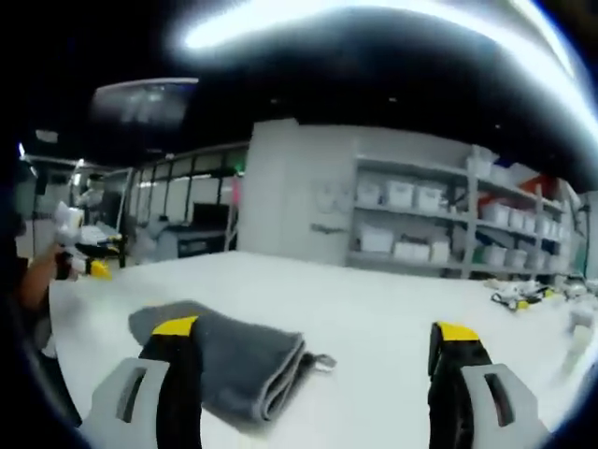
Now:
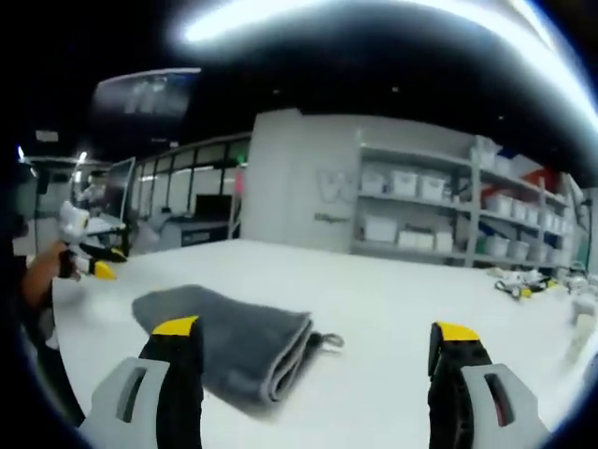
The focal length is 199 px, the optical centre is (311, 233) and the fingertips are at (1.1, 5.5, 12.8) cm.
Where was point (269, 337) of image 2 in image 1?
[262, 356]
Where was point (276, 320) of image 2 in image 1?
[269, 339]
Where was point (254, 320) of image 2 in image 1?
[248, 338]
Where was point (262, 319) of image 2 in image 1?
[255, 338]
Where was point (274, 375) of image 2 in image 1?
[267, 395]
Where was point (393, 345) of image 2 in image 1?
[386, 363]
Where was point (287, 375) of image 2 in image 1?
[279, 395]
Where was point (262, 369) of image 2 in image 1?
[255, 386]
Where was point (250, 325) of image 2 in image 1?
[244, 344]
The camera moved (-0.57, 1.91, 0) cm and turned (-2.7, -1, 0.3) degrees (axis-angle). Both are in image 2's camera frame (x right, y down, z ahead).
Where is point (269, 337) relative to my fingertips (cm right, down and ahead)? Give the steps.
Same point in image 1: (262, 356)
Lens distortion: too large to triangulate
Depth ≈ 25.2 cm
Right of the camera ≈ -6.0 cm
Down from the camera ≈ 14.8 cm
Offset = (right, down, depth) − fingertips = (-6.0, 14.8, 25.2) − (1.1, 5.5, 12.8) = (-7.1, 9.3, 12.4) cm
If I closed now, would that point be between the fingertips? no
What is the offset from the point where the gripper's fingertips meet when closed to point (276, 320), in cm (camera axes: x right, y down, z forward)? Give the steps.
Same point in image 1: (269, 339)
Lens distortion: too large to triangulate
Depth ≈ 29.7 cm
Right of the camera ≈ -5.7 cm
Down from the camera ≈ 14.0 cm
Offset = (right, down, depth) − fingertips = (-5.7, 14.0, 29.7) − (1.1, 5.5, 12.8) = (-6.8, 8.5, 16.9) cm
If I closed now, would that point be between the fingertips? no
